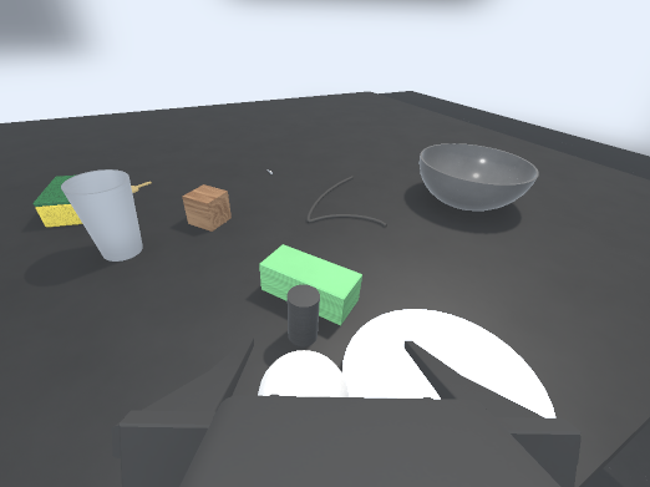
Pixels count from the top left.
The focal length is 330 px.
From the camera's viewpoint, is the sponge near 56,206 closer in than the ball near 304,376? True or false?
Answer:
false
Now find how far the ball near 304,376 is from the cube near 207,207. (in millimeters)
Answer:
~311 mm
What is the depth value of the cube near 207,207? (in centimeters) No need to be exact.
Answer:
Somewhere near 45 cm.
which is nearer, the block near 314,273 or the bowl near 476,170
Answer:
The block is closer.
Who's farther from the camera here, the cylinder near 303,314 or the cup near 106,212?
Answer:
That would be the cup.
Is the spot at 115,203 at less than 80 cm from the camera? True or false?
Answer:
true
